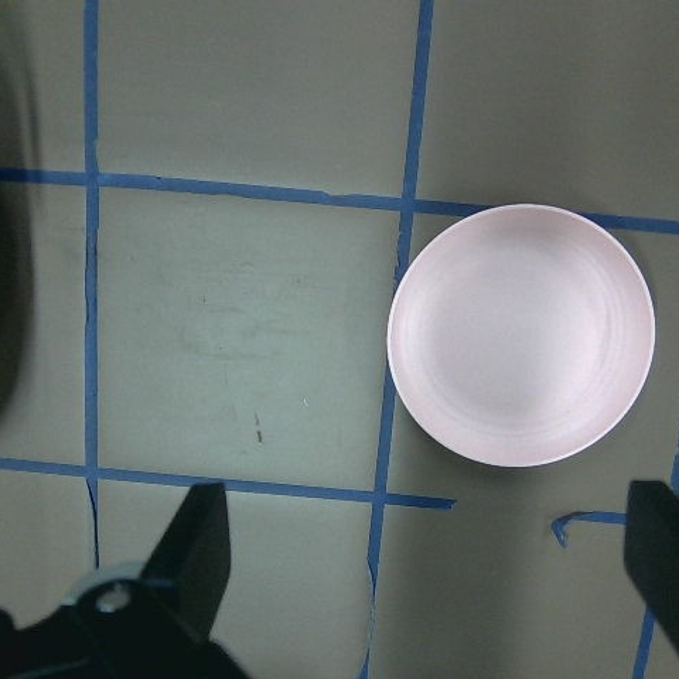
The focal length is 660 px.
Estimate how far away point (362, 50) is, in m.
0.473
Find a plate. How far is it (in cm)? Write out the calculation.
Location: (522, 318)
Endpoints: (388, 335), (654, 335)
Size in pixels = 654 - 388 = 266 px
Actual size: about 19.5 cm
Distance = focal length * actual size / size in pixels = 660 * 19.5 / 266 = 48.4 cm
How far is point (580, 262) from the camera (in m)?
0.492
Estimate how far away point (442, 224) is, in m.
0.497
